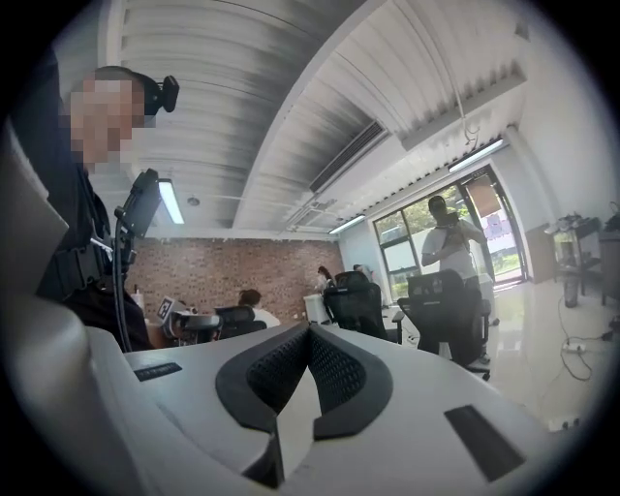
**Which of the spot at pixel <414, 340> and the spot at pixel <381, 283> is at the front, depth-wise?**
the spot at pixel <414, 340>

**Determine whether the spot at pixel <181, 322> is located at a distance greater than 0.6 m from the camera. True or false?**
false

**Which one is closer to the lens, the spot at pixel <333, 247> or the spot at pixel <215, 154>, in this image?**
the spot at pixel <215, 154>

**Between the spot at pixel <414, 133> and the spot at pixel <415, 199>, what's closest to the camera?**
the spot at pixel <414, 133>

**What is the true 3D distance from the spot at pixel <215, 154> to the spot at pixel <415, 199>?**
5.99 m

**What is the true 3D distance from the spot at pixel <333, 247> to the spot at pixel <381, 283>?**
2.77 m

